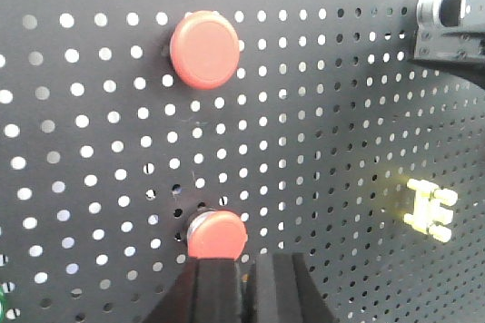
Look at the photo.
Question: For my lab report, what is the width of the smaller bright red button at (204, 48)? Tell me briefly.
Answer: That'd be about 3.7 cm.

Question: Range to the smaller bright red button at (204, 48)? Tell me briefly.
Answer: 23.1 cm or so.

